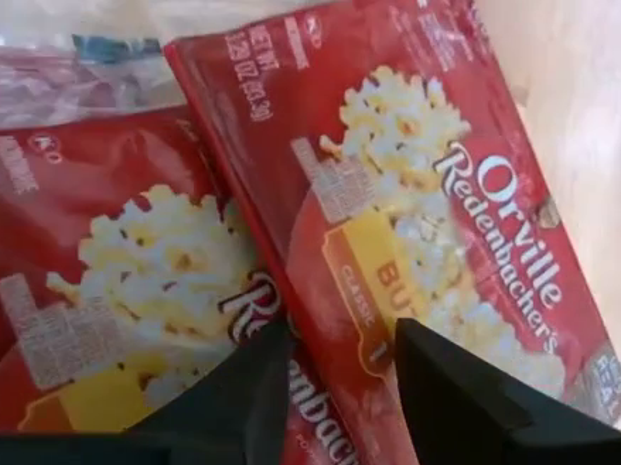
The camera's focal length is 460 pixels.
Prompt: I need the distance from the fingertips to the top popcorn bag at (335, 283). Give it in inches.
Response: 0.5

